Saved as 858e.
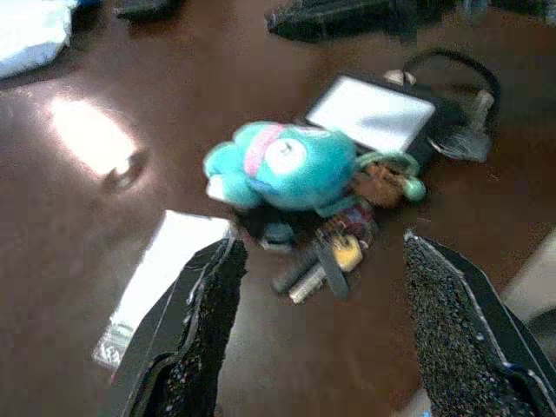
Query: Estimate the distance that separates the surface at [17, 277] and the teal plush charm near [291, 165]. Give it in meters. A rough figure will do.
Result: 0.27 meters
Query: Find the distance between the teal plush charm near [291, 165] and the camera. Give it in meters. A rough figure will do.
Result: 0.22 meters
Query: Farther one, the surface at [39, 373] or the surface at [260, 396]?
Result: the surface at [39, 373]
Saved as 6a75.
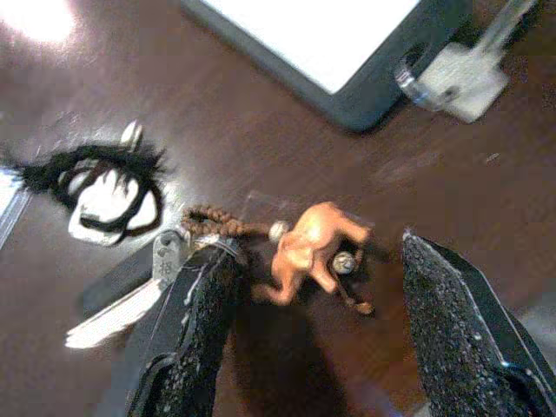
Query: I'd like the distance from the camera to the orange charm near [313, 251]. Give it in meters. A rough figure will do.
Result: 0.10 meters
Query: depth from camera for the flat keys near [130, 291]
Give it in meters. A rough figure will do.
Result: 0.11 meters
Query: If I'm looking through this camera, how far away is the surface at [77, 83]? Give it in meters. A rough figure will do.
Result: 0.15 meters
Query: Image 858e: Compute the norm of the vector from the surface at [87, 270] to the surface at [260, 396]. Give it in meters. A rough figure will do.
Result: 0.18 meters
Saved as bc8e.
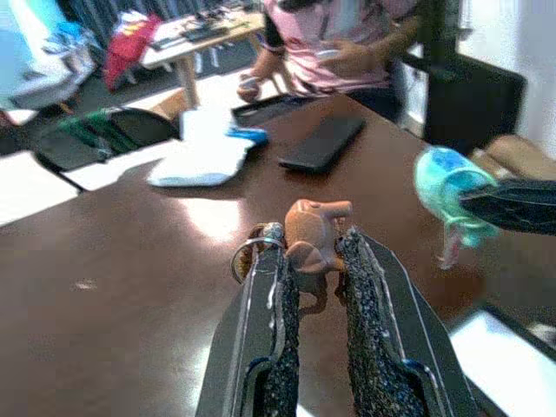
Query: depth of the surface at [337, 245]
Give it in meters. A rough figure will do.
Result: 0.11 meters
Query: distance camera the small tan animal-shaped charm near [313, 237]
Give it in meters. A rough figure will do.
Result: 0.11 meters
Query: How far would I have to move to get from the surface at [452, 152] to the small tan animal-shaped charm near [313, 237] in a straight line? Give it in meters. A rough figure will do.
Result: 0.23 meters
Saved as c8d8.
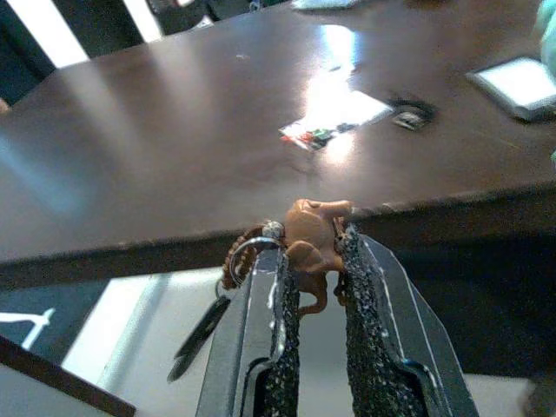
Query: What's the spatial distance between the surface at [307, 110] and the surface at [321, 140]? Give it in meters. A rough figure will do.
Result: 0.07 meters
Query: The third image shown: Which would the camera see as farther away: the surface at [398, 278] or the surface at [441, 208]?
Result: the surface at [441, 208]
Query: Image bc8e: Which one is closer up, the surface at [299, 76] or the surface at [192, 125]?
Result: the surface at [192, 125]
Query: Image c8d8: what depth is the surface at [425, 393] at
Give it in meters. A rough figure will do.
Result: 0.06 meters
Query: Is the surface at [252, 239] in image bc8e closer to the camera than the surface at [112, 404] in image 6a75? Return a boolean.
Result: false
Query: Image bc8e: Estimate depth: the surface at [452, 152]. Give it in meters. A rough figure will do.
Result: 0.29 meters
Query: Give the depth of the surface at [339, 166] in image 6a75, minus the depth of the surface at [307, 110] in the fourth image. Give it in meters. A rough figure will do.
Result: -0.28 meters
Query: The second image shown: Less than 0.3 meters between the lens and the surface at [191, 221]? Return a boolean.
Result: true
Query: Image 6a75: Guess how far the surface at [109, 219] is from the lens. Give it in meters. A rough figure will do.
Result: 0.13 meters
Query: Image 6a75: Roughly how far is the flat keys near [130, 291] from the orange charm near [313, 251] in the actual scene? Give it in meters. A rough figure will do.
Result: 0.06 meters
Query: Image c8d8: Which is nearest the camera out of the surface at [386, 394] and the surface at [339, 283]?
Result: the surface at [386, 394]
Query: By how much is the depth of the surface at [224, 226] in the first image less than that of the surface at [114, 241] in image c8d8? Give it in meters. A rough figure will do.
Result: 0.07 meters
